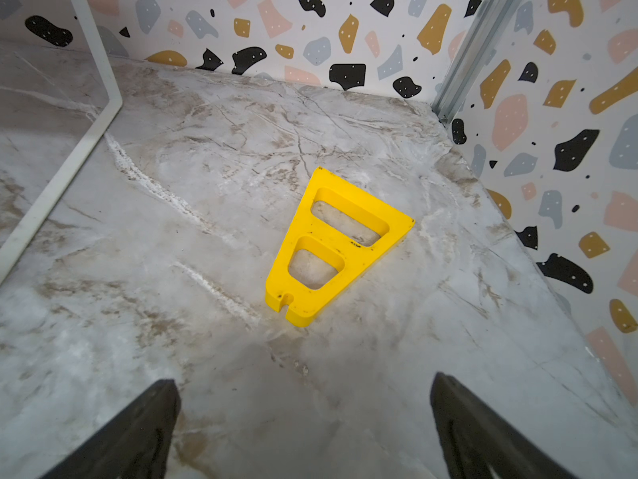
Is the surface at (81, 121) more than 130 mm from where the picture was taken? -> yes
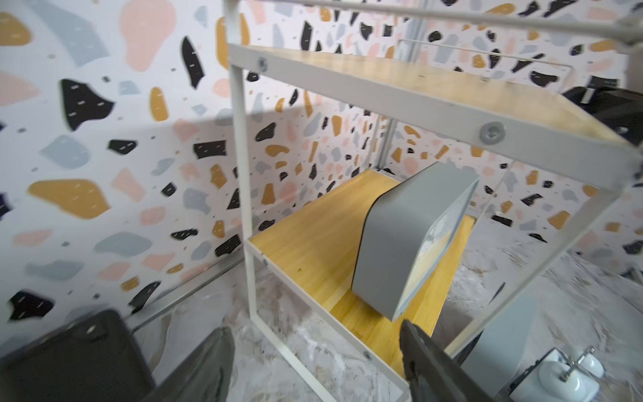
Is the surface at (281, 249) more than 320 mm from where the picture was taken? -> no
